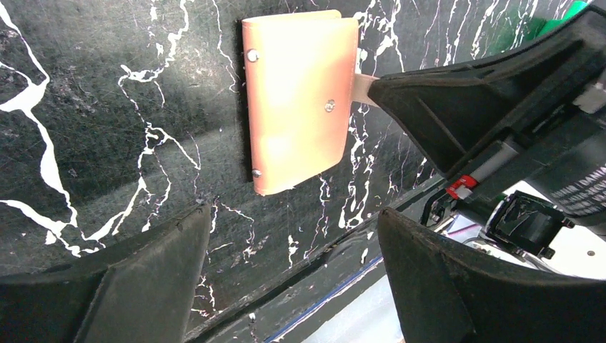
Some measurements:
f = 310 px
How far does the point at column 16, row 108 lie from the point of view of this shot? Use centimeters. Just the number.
11.9
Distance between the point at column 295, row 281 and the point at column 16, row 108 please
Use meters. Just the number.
0.269
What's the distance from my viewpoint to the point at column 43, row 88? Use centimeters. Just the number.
12.2
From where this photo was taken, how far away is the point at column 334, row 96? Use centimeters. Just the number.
20.6
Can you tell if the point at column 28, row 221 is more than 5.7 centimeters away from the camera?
yes
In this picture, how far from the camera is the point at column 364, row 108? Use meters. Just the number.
0.256
